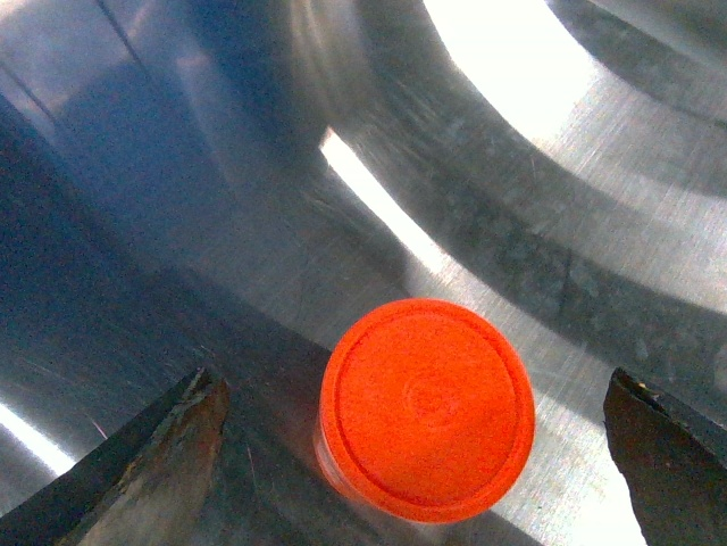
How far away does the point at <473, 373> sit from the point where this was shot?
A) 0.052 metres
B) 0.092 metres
B
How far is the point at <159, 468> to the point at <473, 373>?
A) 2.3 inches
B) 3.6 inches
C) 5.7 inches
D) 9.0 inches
A
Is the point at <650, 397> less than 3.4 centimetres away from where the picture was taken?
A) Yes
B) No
B
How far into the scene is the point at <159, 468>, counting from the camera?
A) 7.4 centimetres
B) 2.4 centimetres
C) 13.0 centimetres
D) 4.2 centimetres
A
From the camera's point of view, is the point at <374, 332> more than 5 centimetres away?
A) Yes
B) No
A
